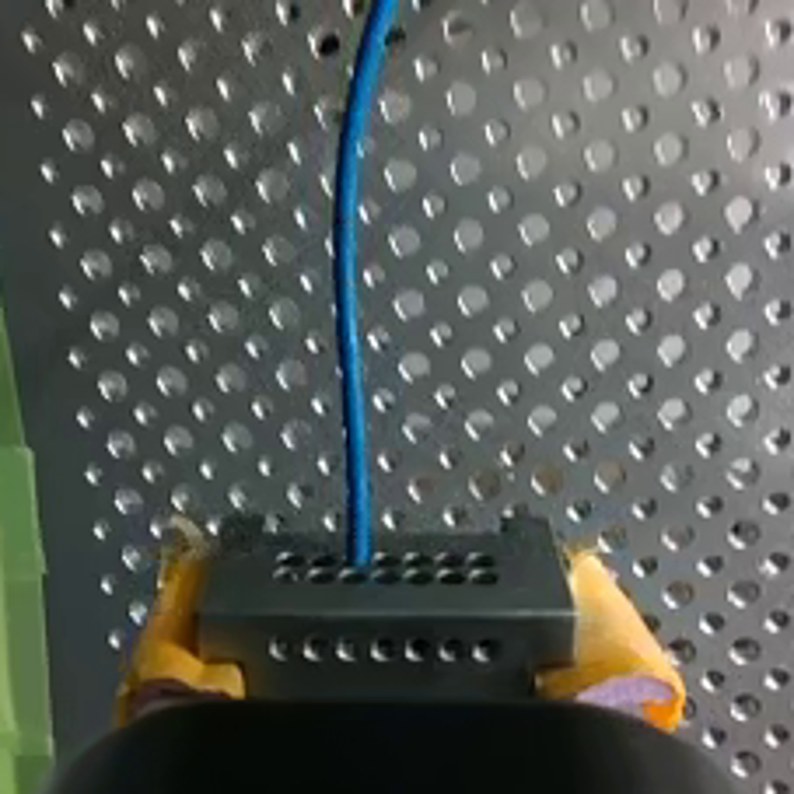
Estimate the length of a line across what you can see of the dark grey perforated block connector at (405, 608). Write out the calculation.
Physical span ≈ 4.0 cm
Edges: (201, 608), (571, 608)
Span in the image = 571 - 201 = 370 px
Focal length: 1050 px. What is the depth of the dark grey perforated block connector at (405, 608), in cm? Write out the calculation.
Distance = focal length · physical span / span in the image = 1050 · 4.0 / 370 = 11.4 cm
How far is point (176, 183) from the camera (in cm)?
33.0
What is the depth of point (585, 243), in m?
0.319
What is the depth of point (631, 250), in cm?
32.0
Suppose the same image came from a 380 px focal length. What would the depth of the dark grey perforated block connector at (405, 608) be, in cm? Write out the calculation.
Distance = focal length · physical span / span in the image = 380 · 4.0 / 370 = 4.1 cm
